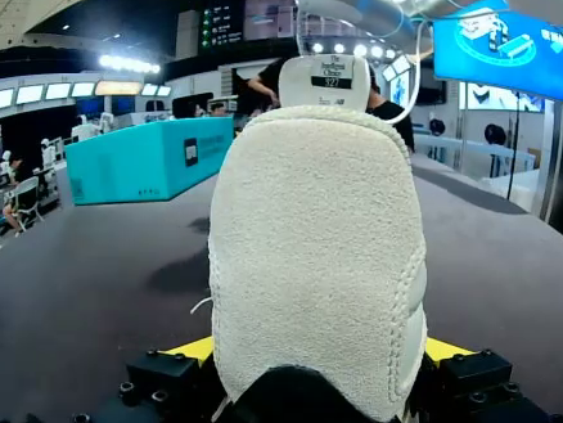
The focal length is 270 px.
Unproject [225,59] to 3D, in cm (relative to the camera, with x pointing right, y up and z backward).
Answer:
(-129.2, 324.1, -511.1)

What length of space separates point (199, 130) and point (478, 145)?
7.592 feet

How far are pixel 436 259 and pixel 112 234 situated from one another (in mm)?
393

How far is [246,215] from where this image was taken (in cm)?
7.3

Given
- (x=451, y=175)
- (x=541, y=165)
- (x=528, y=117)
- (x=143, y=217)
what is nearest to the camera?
(x=143, y=217)

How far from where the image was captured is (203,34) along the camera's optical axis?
4917 millimetres

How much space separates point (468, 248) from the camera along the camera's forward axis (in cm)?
23.4

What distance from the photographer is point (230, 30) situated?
4.826m

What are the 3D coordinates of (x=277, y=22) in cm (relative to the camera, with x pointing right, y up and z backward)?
(-24.9, 394.0, -468.5)

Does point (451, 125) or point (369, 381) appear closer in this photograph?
point (369, 381)

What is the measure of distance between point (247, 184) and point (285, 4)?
6.169 metres

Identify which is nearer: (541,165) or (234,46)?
(541,165)

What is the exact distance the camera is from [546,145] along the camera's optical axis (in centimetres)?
110.1

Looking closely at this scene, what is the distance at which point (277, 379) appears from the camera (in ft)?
0.199

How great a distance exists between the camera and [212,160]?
63.1 centimetres

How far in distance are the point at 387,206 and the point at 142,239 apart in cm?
31.1

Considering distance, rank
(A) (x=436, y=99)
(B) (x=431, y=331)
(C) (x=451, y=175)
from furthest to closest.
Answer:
(A) (x=436, y=99) > (C) (x=451, y=175) > (B) (x=431, y=331)

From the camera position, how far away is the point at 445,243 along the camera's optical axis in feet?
0.823

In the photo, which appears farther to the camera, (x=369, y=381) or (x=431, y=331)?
(x=431, y=331)

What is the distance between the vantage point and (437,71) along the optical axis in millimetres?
1225

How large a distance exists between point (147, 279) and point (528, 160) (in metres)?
2.820

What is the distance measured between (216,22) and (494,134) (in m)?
5.663

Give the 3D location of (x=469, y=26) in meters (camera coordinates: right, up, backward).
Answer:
(1.003, 1.109, -1.001)
